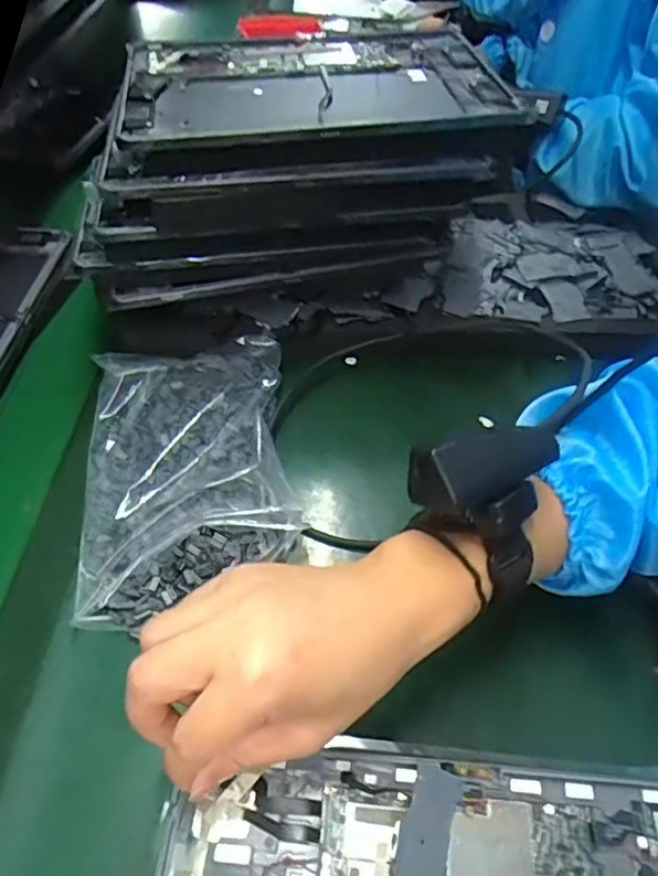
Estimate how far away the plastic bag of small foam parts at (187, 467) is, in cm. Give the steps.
Endpoints: (133, 355), (133, 636)
Actual span ≈ 19.5 cm
Apparent span = 636 - 355 = 281 px
Focal length ≈ 610 px
Distance from the camera = focal length * actual span / apparent span = 610 * 19.5 / 281 = 42.3 cm
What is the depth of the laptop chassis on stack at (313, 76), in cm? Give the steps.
Endpoints: (115, 126), (556, 98)
Actual span ≈ 30.5 cm
Apparent span = sqrt((556 - 115)^2 + (126 - 98)^2) = 442 px
Distance from the camera = focal length * actual span / apparent span = 610 * 30.5 / 442 = 42.1 cm
